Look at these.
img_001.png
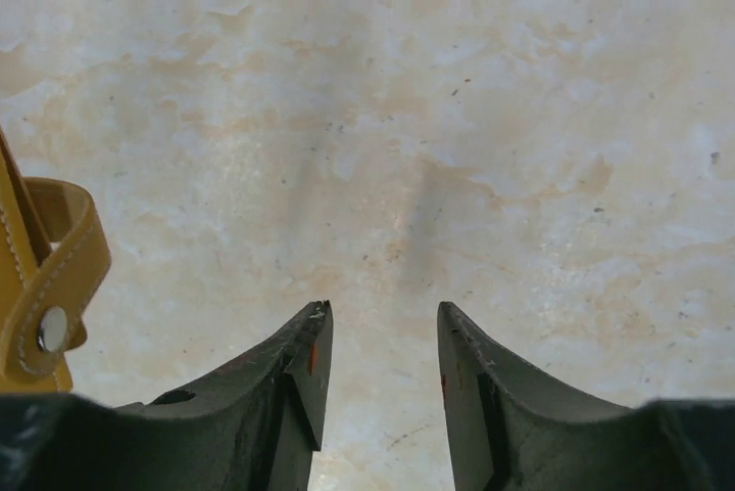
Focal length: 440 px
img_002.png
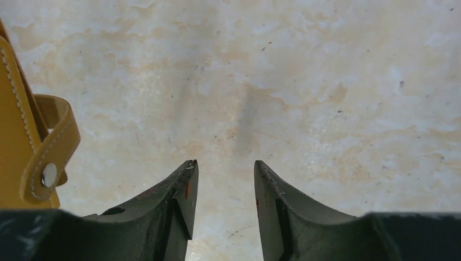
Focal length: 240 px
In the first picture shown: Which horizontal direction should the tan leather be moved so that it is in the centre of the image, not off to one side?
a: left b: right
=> b
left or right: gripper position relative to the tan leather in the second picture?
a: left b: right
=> b
